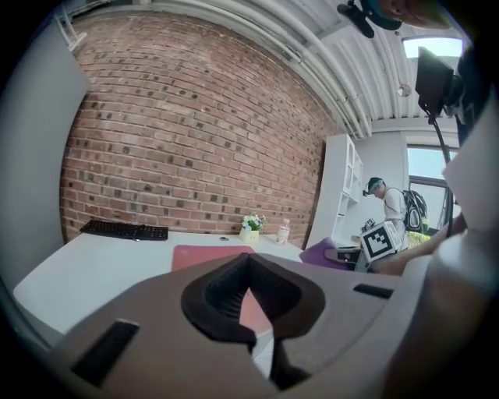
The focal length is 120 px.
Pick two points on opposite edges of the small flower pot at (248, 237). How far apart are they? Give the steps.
Actual size ≈ 12.6 cm
Edges: (239, 235), (258, 238)
Apparent size = √((258 - 239)² + (238 - 235)²) = 19 px
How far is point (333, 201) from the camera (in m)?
1.084
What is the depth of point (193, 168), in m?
0.631
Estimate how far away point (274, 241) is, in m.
0.803
